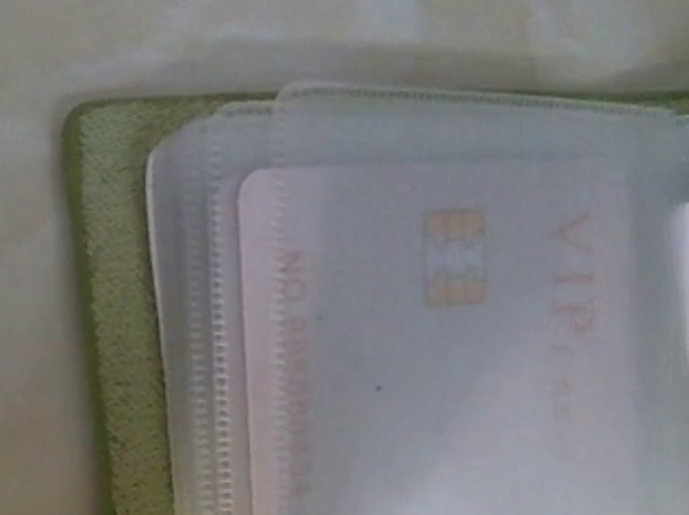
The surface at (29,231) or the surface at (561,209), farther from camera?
the surface at (561,209)
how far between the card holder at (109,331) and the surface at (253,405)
18 mm
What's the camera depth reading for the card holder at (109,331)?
91 mm
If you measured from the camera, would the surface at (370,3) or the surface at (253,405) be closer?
the surface at (253,405)
